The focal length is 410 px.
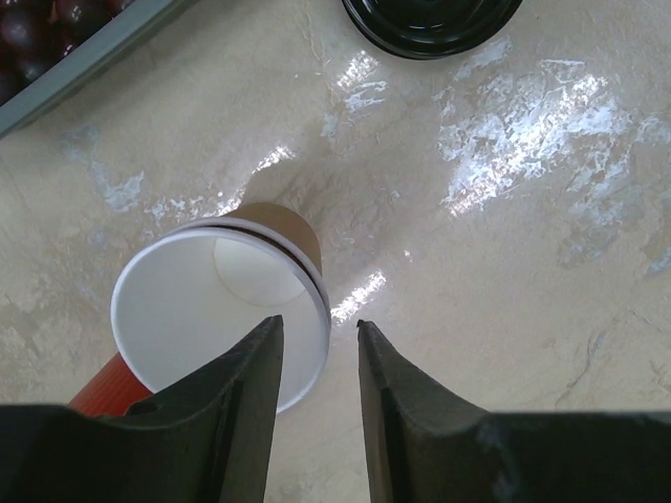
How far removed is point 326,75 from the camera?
0.741 ft

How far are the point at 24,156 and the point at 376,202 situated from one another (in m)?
0.218

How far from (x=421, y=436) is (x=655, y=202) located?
0.273m

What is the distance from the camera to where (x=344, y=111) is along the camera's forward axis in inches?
9.13

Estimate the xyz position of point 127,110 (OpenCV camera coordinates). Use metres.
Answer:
(-0.126, -0.084, 0.237)

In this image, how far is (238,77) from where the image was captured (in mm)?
228

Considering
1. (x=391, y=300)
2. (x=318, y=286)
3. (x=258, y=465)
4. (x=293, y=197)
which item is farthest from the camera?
(x=391, y=300)

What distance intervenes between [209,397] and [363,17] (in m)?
0.173

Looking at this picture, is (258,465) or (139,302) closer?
(258,465)

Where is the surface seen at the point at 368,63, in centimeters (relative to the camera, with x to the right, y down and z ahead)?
(1.4, -10.5, 22.3)

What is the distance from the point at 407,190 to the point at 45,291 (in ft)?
0.839

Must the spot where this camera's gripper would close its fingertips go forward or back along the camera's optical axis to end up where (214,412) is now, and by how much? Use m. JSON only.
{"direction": "back", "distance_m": 0.082}

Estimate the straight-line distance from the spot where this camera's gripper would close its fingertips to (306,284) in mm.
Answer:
17

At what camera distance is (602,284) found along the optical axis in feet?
0.857

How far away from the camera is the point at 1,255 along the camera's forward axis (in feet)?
0.893

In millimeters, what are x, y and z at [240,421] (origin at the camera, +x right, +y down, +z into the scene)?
(-19, 32, 77)

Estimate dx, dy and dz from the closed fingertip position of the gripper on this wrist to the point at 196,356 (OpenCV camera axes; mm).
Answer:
(-61, 24, 46)

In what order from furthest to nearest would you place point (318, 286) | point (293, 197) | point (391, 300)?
point (391, 300) > point (293, 197) > point (318, 286)

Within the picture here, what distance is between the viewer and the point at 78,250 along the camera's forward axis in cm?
26.9

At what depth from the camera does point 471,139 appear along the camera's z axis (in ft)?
0.768

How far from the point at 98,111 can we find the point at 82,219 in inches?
2.76

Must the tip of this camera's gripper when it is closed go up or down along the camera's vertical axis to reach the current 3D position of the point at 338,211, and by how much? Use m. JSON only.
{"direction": "up", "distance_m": 0.051}

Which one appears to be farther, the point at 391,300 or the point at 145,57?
the point at 391,300

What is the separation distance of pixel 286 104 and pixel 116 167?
112 millimetres

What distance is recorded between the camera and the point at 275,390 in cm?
11.9

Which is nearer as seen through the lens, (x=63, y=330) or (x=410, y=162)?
(x=410, y=162)

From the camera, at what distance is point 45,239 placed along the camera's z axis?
10.51 inches
